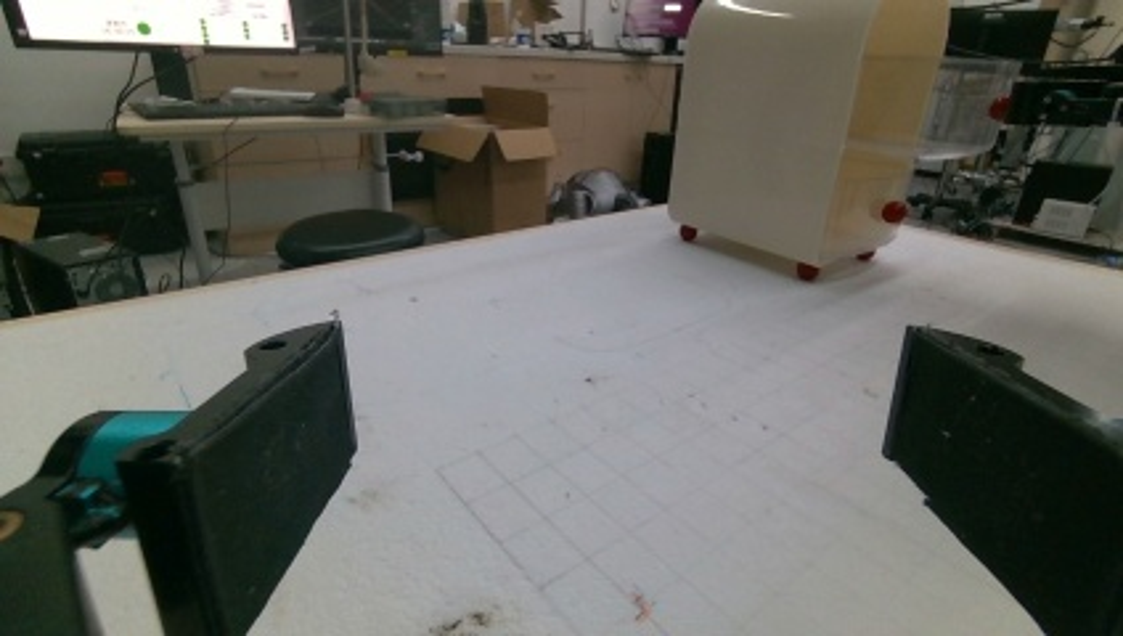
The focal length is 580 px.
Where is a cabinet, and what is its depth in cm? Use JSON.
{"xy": [798, 120], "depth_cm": 41.9}
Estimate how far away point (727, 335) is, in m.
0.365
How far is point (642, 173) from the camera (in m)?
3.570
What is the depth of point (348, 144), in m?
1.964
